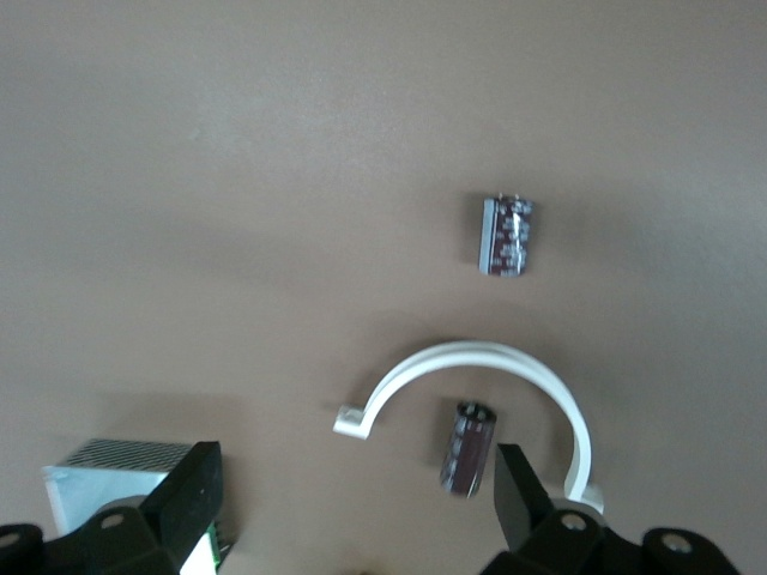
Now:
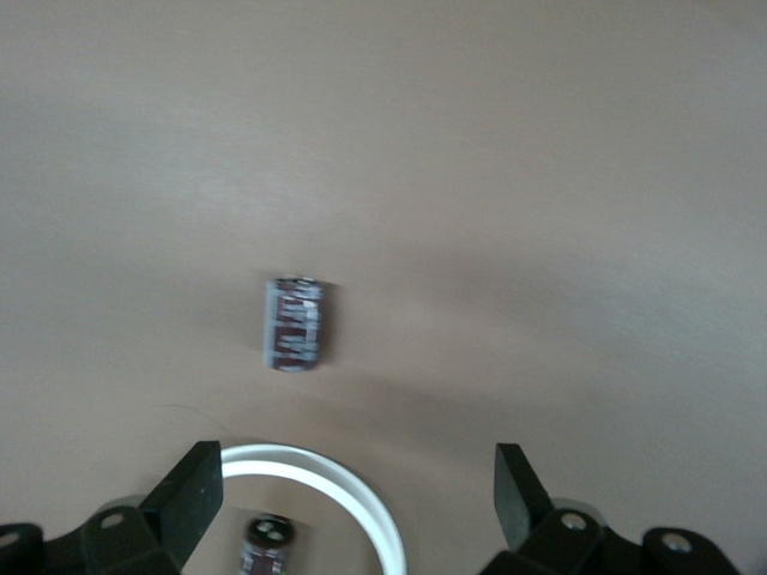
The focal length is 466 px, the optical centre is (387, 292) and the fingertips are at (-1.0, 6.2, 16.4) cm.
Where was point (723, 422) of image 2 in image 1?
out of view
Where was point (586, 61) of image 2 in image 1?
out of view
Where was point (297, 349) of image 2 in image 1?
[512, 257]
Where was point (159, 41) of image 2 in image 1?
out of view
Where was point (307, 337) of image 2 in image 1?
[519, 247]
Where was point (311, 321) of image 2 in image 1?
[524, 233]
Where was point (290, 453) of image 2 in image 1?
[489, 349]
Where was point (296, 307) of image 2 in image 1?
[512, 221]
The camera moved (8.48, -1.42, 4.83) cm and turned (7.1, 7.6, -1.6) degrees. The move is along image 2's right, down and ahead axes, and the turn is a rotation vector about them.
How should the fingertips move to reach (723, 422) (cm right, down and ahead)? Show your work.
Match in image 1: out of view, so can't triangulate
Depth by eye ≈ 26.8 cm
Right of the camera ≈ 19.6 cm
Down from the camera ≈ 7.6 cm
Offset = (right, down, depth) - fingertips = (19.6, 7.6, 26.8) - (-1.0, 6.2, 16.4) = (20.6, 1.4, 10.4) cm
Is that point where the fingertips would close? no
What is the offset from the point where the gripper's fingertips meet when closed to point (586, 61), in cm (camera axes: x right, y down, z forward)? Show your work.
Match in image 1: out of view, so can't triangulate
Depth by eye ≈ 24.4 cm
Right of the camera ≈ 10.6 cm
Down from the camera ≈ -12.2 cm
Offset = (right, down, depth) - fingertips = (10.6, -12.2, 24.4) - (-1.0, 6.2, 16.4) = (11.6, -18.4, 8.0) cm
Is that point where the fingertips would close? no
